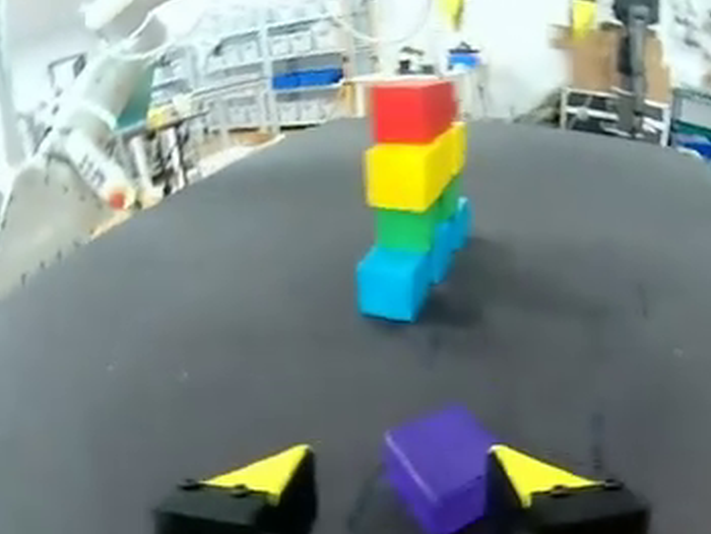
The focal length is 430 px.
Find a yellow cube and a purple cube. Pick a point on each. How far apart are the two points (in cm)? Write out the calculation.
Yellow cube: at (409, 175), depth: about 20.3 cm
Purple cube: at (435, 453), depth: about 12.6 cm
Difference in the image plane: about 10.8 cm
Depth difference = 20.3 - 12.6 = 7.7 cm
Distance = sqrt(difference in the image plane^2 + depth difference^2) = sqrt(10.8^2 + 7.7^2) = 13.3 cm
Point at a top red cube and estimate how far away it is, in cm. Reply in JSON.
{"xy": [413, 110], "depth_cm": 19.8}
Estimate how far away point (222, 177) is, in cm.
49.0
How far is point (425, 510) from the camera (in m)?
0.120
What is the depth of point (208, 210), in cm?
39.3
